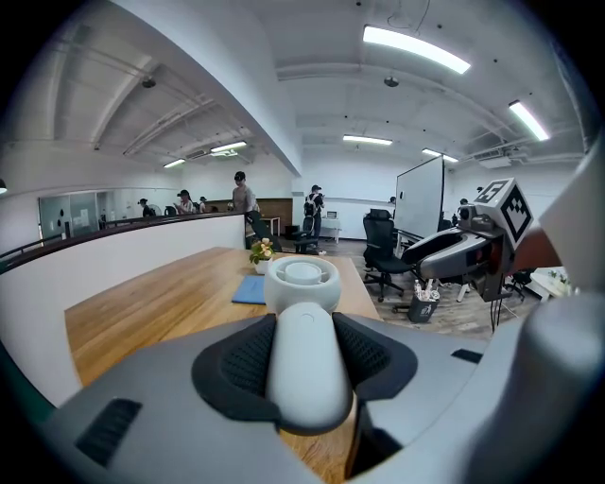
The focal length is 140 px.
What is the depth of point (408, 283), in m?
1.992
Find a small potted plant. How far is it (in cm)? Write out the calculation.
Location: (261, 254)
Opposite edges: (255, 267), (268, 238)
Size in the image = sqrt((268 - 255)**2 + (267 - 238)**2) = 32 px
Actual size ~ 13.9 cm
Depth = focal length * actual size / size in the image = 140 * 13.9 / 32 = 60.8 cm
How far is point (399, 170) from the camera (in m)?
3.936
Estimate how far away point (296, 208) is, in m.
4.702
